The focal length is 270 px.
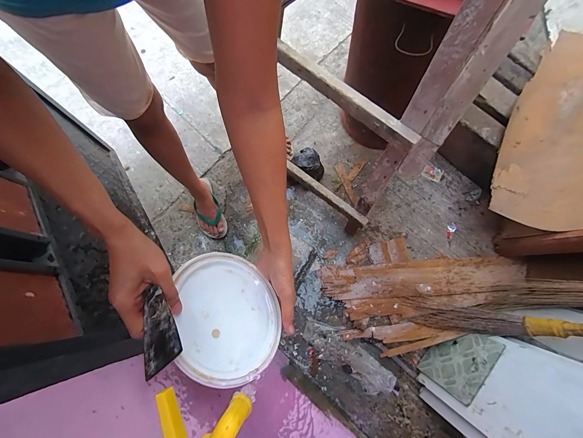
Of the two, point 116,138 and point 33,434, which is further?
point 116,138

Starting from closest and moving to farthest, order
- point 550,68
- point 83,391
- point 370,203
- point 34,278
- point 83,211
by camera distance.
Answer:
1. point 83,391
2. point 83,211
3. point 34,278
4. point 370,203
5. point 550,68

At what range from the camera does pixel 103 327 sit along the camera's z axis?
1.436 ft

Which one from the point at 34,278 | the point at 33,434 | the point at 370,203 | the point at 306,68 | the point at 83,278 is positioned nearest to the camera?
the point at 33,434

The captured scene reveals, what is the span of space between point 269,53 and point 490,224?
3.666 ft

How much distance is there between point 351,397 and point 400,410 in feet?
0.524

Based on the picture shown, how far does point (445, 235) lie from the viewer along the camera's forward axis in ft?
3.386

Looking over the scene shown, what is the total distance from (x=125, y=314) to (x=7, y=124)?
0.231 m

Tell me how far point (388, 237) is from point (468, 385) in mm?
509

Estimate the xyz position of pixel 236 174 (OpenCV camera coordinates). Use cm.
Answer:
(-23.5, -19.0, 113.4)

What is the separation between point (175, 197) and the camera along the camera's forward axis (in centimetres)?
108.0

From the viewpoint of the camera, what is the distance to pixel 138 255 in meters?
0.304

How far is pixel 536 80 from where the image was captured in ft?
3.363

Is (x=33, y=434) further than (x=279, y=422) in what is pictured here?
No

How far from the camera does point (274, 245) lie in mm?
406

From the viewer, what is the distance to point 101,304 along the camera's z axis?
0.468 metres

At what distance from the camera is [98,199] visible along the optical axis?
0.308 meters

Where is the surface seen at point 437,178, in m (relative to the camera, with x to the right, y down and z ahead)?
(0.607, -0.166, 1.106)

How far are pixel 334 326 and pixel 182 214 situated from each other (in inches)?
28.42

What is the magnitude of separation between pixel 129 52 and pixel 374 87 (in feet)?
2.042

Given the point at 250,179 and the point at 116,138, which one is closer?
the point at 250,179

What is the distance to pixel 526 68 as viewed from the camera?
3.193 ft

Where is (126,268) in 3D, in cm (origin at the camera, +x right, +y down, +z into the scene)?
(-18.4, 5.6, 29.8)
